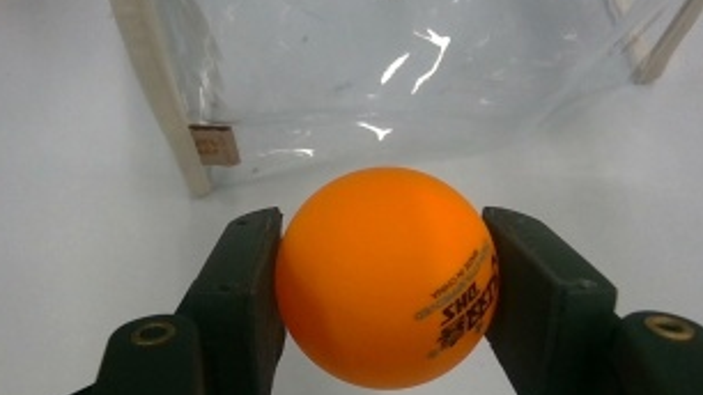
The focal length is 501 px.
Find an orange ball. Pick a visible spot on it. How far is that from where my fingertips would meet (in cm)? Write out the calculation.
Where the fingertips would meet: at (385, 288), depth ≈ 11.2 cm
Orange ball: at (386, 279), depth ≈ 8.5 cm
Ahead = object depth − fingertip depth = 8.5 − 11.2 = -2.7 cm
Right of the fingertips ≈ -0.2 cm
Down from the fingertips ≈ -0.3 cm
Total distance = √(ahead² + right² + down²) = √((-2.7)² + (-0.2)² + (-0.3)²) = 2.7 cm
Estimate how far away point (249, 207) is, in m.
0.258
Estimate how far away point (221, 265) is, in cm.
8.6
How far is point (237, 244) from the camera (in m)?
0.094
